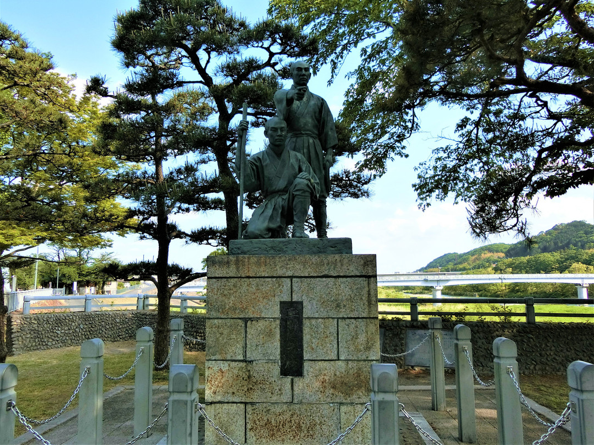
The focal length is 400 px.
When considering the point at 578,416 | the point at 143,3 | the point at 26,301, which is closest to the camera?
the point at 578,416

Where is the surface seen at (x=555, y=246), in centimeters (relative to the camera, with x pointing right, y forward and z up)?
(1064, 1649, -99)

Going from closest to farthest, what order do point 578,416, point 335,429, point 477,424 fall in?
point 578,416
point 335,429
point 477,424

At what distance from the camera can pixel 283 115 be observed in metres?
4.66

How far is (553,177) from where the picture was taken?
7664 millimetres

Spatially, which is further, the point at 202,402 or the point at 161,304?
the point at 161,304

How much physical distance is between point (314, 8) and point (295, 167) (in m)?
7.48

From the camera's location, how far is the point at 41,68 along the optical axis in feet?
28.8

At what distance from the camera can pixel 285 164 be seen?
14.9 ft

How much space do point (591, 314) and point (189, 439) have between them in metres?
9.36

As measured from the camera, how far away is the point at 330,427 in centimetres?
363

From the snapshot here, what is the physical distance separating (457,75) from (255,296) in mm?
6602

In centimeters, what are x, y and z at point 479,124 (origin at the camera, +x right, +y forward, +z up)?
(429, 943, 231)

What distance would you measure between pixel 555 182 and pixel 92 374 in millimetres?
8180

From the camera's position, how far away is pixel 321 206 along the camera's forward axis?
4801mm

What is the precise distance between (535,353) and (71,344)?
13578 mm

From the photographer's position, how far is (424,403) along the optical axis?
6.26 meters

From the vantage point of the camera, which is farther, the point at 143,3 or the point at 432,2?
the point at 143,3

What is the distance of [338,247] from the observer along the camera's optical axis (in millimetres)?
4035

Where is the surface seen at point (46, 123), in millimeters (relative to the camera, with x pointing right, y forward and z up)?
(-5537, 8816, 2195)

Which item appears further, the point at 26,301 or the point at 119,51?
the point at 26,301

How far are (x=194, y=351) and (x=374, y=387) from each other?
436 inches

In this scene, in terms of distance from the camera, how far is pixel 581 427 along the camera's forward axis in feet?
8.55
